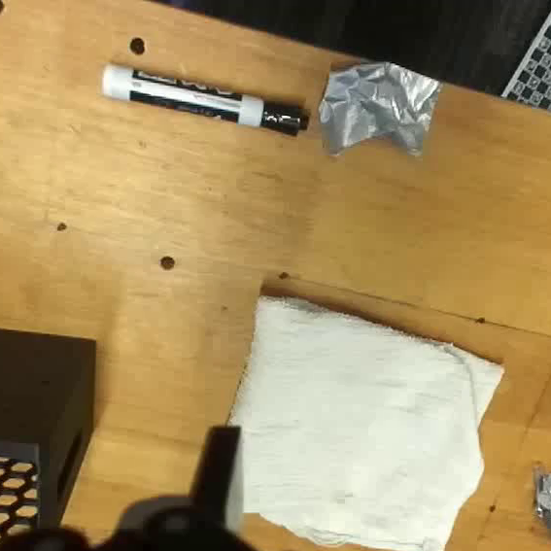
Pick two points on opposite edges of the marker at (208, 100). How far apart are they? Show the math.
Physical size ≈ 12.1 cm
Opposite edges: (101, 78), (308, 121)
Size in pixels = √((308 - 101)² + (121 - 78)²) = 211 px
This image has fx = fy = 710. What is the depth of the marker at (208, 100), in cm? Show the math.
Distance = focal length × physical size / size in pixels = 710 × 12.1 / 211 = 40.7 cm
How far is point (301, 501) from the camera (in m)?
0.544
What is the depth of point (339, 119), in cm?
42.8
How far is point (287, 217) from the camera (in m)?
0.463
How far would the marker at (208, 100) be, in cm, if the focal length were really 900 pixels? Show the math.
Distance = focal length × physical size / size in pixels = 900 × 12.1 / 211 = 51.6 cm
